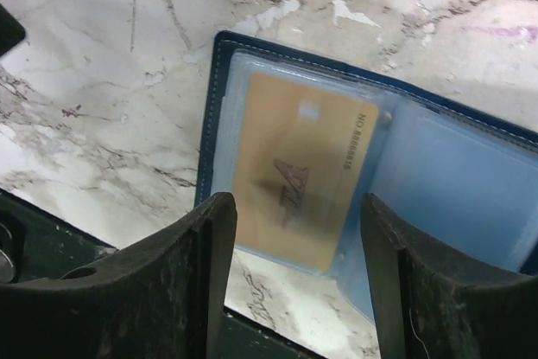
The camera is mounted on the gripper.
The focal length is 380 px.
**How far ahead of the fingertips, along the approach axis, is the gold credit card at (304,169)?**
0.015 m

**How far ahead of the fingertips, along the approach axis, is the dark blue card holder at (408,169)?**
0.006 m

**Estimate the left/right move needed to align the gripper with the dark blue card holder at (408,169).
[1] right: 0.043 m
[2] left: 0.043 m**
[1]

